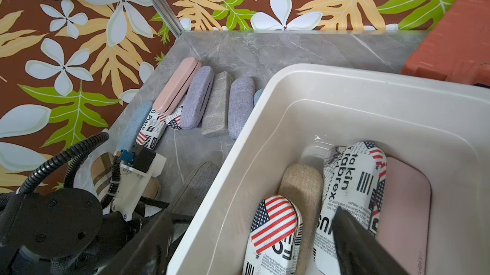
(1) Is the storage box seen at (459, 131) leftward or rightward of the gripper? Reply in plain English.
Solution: The storage box seen at (459, 131) lies to the gripper's right.
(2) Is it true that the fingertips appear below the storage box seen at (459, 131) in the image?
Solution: Yes.
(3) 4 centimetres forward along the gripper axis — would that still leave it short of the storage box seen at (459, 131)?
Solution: yes
